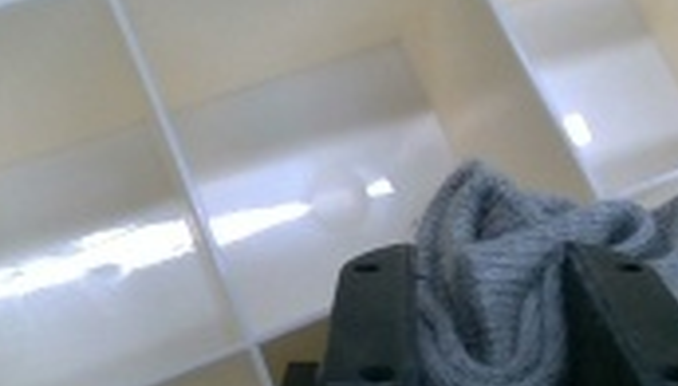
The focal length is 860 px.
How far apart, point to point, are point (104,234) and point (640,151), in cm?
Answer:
Looks like 11.4 cm.
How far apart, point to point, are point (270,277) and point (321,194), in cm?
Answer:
Looks like 2.0 cm.
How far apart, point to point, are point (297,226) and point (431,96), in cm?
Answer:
Looks like 4.1 cm.
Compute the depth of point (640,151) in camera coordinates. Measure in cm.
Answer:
It's about 18.5 cm away.
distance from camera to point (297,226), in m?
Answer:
It's 0.173 m away.
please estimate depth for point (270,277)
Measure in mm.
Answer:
Maybe 169 mm.
